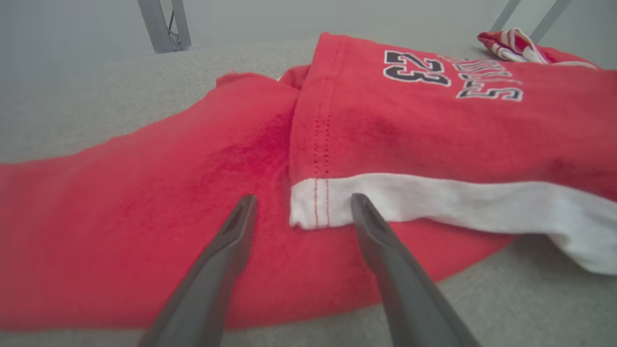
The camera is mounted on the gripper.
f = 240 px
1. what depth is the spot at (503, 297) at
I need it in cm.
About 11.7 cm from the camera.
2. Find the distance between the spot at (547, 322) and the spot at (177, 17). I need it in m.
About 0.616 m, straight-line.
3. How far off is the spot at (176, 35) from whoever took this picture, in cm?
Close to 44.6 cm.
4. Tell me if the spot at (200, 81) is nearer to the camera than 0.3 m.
yes
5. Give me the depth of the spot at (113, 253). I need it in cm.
Depth: 9.0 cm.
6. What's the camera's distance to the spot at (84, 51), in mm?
383 mm, roughly.
